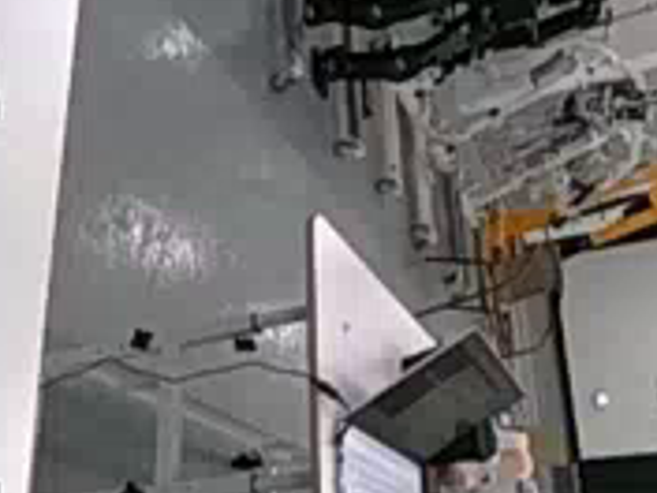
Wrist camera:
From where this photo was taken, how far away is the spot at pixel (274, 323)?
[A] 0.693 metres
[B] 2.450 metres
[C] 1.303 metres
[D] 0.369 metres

C

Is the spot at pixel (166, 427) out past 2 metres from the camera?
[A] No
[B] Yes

A

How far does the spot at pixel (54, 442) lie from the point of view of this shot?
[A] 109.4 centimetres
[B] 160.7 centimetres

B

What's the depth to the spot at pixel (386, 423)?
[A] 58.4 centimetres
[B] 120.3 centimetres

B

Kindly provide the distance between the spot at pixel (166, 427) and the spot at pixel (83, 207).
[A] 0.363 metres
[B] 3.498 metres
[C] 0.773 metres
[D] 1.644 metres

C

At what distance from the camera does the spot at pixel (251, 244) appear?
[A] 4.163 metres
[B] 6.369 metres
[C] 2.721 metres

C

